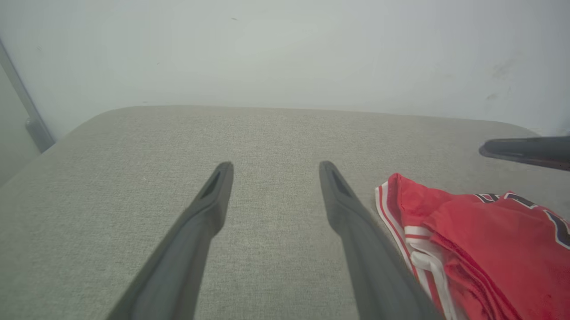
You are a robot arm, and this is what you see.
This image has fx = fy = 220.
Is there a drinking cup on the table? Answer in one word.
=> No
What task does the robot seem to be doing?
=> Handling or folding clothing
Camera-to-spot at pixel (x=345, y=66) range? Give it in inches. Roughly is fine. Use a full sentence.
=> Relative to the camera, the spot at pixel (x=345, y=66) sits at a depth of 25 inches.
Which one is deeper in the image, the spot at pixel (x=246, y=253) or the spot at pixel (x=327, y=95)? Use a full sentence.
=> Depth comparison of the spot at pixel (x=327, y=95) and the spot at pixel (x=246, y=253): the farther is the spot at pixel (x=327, y=95).
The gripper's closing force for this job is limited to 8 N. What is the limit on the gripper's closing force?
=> 8 N
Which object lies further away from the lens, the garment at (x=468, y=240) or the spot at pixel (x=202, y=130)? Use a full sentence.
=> Depth comparison of the garment at (x=468, y=240) and the spot at pixel (x=202, y=130): the farther is the spot at pixel (x=202, y=130).
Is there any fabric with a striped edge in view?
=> Yes, the red fabric has a red and white striped edge.
